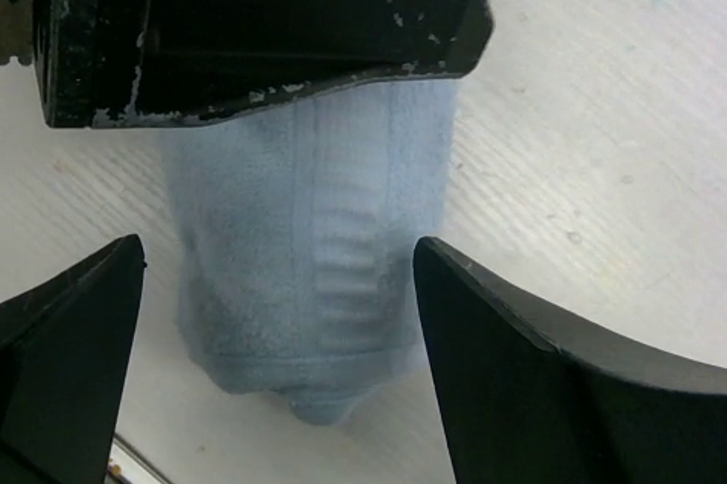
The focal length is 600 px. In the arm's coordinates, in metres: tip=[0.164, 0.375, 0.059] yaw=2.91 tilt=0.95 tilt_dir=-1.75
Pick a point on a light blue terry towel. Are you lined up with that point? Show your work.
Light blue terry towel: pixel (306, 201)
Spot straight below the gripper: (277, 252)
Error right in the picture ~ 0.007 m
Error up in the picture ~ 0.013 m
Picture right, in the arm's axes = (cos(yaw), sin(yaw)) = (cos(2.91), sin(2.91)) = (-0.973, 0.230)
Picture up, in the arm's axes = (-sin(yaw), cos(yaw)) = (-0.230, -0.973)
Move = error right * picture right + error up * picture up = 0.007 * (-0.973, 0.230) + 0.013 * (-0.230, -0.973) = (-0.010, -0.011) m
New position = tip + move = (0.164, 0.375) + (-0.010, -0.011) = (0.154, 0.364) m
Length of the move = sqrt((-0.010)**2 + (-0.011)**2) = 0.015 m
Lined up (within 0.02 m)? 0.015 < 0.02, so yes
